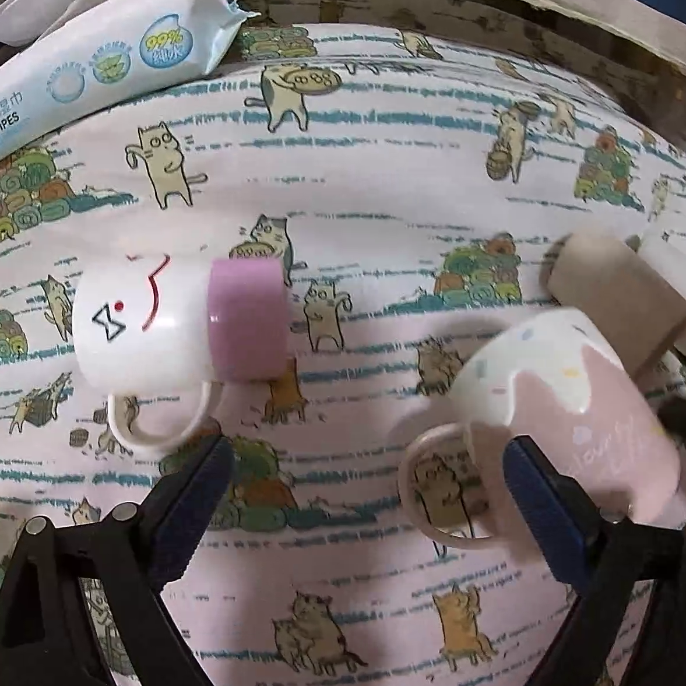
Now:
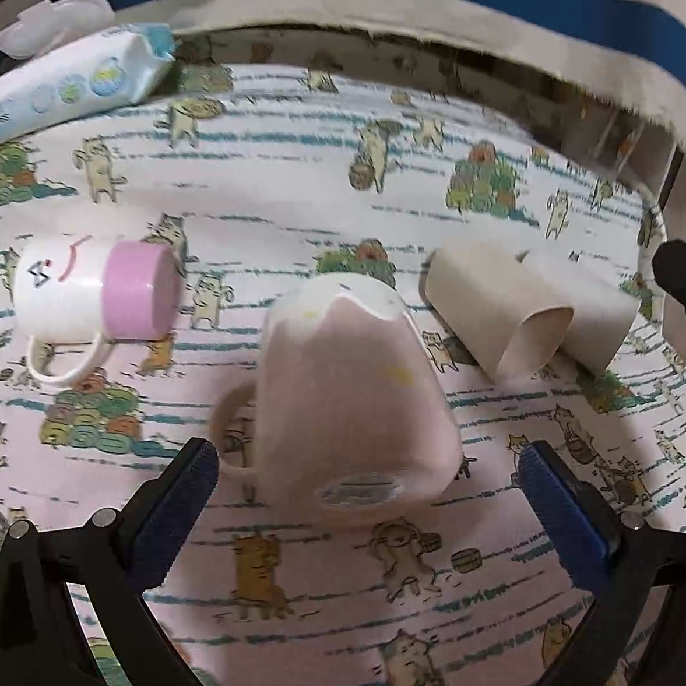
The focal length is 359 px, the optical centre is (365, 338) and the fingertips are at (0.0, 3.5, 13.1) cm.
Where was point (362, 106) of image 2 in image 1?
[492, 82]
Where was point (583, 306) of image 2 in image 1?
out of view
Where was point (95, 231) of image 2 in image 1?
[169, 246]
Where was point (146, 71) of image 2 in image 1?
[218, 31]
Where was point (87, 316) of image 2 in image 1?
[189, 366]
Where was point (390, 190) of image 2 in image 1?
[525, 180]
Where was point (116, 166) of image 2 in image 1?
[192, 161]
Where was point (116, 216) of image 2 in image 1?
[195, 223]
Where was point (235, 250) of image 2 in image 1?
[352, 252]
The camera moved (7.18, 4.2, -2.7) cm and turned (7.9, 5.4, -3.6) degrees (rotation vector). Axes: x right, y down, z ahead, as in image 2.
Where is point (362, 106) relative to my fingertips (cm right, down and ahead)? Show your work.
In image 1: (492, 82)
Lens distortion: too large to triangulate
Estimated depth ≈ 21.9 cm
Right of the camera ≈ -0.2 cm
Down from the camera ≈ -16.6 cm
Offset = (right, down, depth) − fingertips = (-0.2, -16.6, 21.9) − (0.0, 3.5, 13.1) = (-0.2, -20.1, 8.8) cm
Would the fingertips close on that exact spot? no
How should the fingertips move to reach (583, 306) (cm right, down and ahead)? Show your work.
In image 1: out of view, so can't triangulate
Estimated depth ≈ 25.1 cm
Right of the camera ≈ 17.6 cm
Down from the camera ≈ -2.6 cm
Offset = (right, down, depth) − fingertips = (17.6, -2.6, 25.1) − (0.0, 3.5, 13.1) = (17.6, -6.1, 12.0) cm
Would the fingertips close on that exact spot? no
